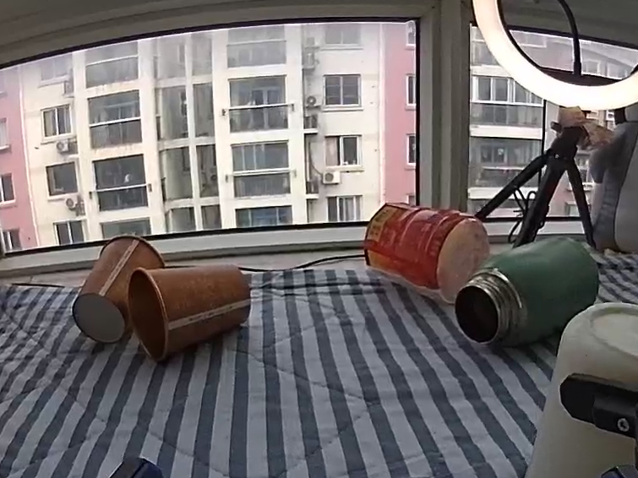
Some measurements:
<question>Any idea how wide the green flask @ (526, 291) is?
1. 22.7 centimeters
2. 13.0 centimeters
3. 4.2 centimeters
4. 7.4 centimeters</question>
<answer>4. 7.4 centimeters</answer>
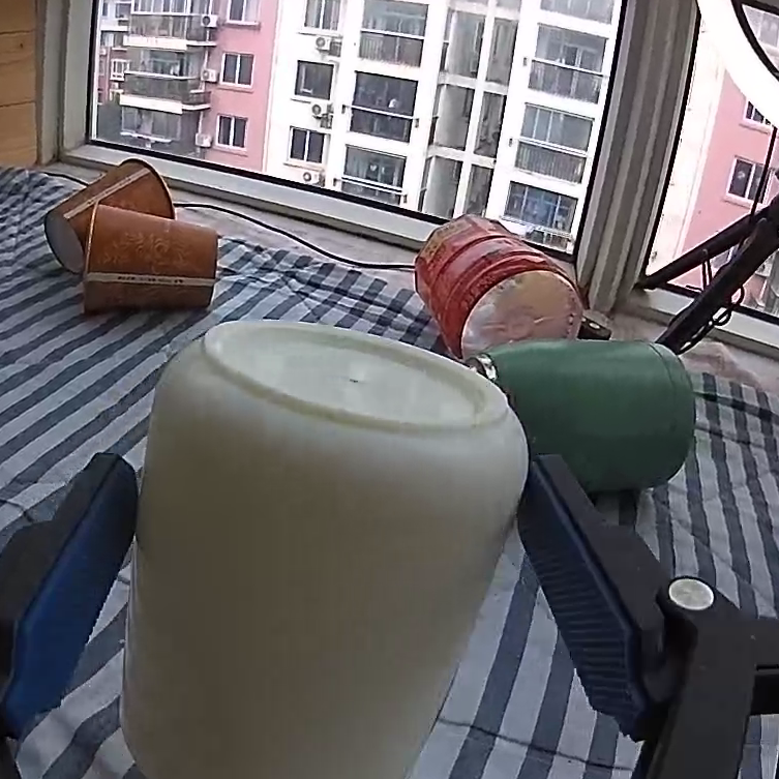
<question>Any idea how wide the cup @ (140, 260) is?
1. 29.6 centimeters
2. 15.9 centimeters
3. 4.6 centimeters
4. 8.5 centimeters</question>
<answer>4. 8.5 centimeters</answer>
